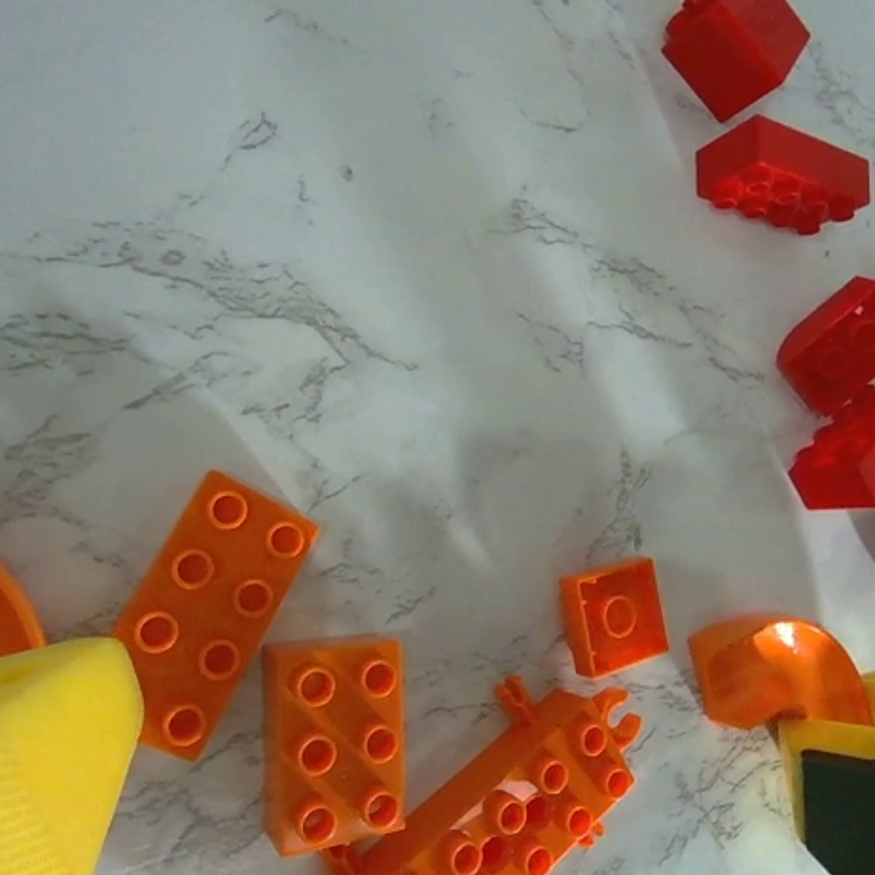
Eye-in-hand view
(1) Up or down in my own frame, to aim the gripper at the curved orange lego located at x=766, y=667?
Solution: down
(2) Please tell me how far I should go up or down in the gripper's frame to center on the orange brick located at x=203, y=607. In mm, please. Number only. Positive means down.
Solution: 47
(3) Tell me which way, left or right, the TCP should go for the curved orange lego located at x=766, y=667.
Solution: right
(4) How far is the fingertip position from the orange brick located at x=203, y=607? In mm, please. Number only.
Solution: 109
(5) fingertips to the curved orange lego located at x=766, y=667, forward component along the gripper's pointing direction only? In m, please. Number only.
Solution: 0.115
